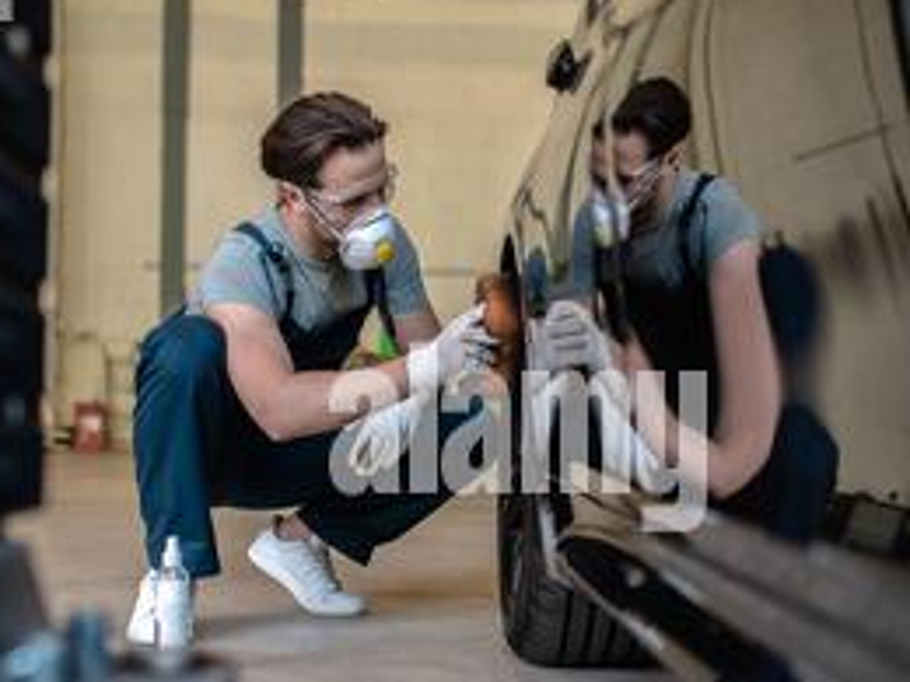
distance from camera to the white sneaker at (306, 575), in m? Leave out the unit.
4.25
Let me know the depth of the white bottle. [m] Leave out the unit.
3.83
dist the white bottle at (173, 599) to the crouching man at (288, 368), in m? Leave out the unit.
0.50
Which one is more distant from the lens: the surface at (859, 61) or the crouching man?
crouching man
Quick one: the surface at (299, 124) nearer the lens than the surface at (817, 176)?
no
